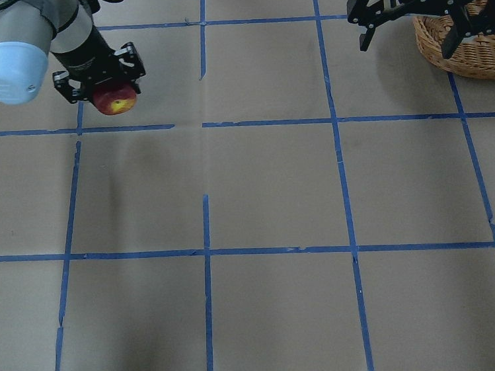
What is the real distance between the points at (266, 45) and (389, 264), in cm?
47.0
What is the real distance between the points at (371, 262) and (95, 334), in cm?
46.7
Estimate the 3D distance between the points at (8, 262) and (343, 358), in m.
0.57
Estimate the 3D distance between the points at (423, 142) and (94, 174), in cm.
60.9
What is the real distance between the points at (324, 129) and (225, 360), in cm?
43.6
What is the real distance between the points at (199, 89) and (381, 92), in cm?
35.3
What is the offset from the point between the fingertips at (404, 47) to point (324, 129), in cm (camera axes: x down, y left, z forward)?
9.2, -0.2, 33.2
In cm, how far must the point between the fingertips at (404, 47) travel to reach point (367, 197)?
35.4
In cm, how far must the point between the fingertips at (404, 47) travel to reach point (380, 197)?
35.6
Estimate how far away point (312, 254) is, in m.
0.78
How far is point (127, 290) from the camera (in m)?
0.77
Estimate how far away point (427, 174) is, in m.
0.82
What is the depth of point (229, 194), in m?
0.83
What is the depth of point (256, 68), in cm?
93.2
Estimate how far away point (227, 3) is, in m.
1.00
